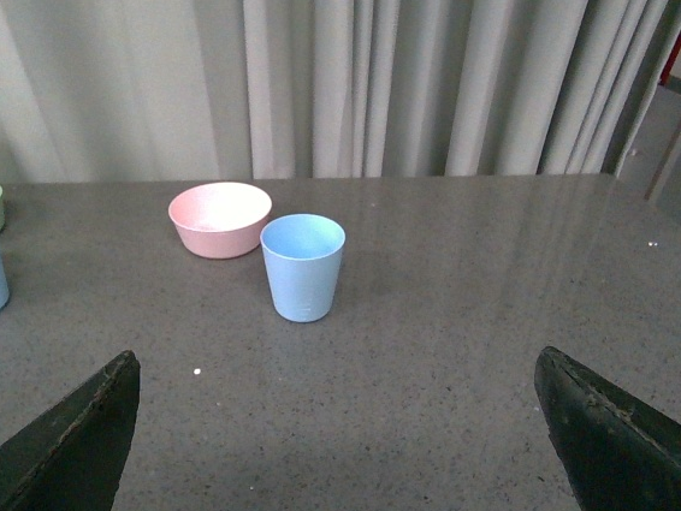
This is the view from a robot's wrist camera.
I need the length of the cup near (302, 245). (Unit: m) My estimate is 0.103 m.
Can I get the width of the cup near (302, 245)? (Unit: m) My estimate is 0.064 m.
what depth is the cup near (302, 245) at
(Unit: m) About 0.474 m from the camera.
